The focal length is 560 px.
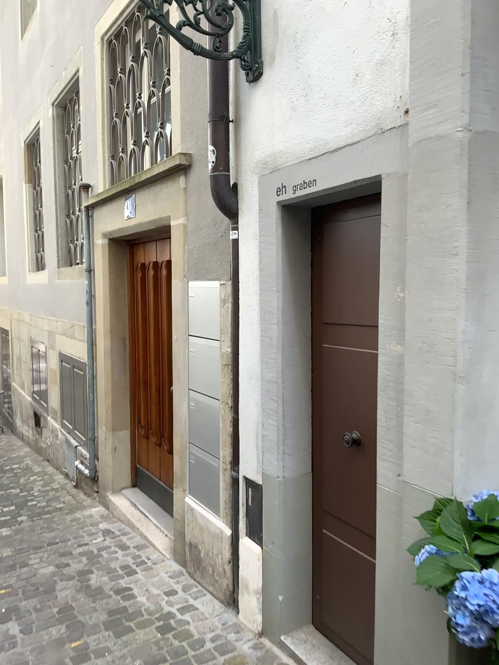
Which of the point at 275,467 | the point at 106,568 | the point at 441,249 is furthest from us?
the point at 106,568

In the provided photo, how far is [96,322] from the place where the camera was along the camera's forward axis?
4.70 metres

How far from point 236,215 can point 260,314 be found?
1.67 ft

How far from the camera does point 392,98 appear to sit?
1750mm

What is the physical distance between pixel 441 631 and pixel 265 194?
1739mm

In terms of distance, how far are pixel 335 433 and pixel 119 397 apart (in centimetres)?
271

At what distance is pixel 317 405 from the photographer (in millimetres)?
2504

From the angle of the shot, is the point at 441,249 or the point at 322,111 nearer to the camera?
the point at 441,249

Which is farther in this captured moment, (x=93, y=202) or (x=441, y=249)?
(x=93, y=202)

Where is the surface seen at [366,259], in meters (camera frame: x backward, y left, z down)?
(-2.13, -0.44, -0.27)

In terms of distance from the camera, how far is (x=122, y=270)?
14.8 ft

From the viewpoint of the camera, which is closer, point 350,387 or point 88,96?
point 350,387

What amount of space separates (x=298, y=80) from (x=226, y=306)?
111 cm

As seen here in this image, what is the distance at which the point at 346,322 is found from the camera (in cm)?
227

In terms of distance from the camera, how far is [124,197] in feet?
13.2

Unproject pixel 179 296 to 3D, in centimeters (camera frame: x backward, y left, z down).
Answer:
(-328, 42, -20)

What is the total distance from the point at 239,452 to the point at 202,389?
507 mm

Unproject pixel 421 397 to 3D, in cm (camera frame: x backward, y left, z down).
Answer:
(-168, -52, 20)

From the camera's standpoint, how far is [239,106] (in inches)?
99.1

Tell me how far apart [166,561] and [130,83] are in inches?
133

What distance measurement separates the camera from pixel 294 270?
2.42 metres

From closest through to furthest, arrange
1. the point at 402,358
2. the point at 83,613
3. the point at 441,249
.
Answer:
the point at 441,249
the point at 402,358
the point at 83,613

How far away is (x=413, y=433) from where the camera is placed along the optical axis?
67.6 inches
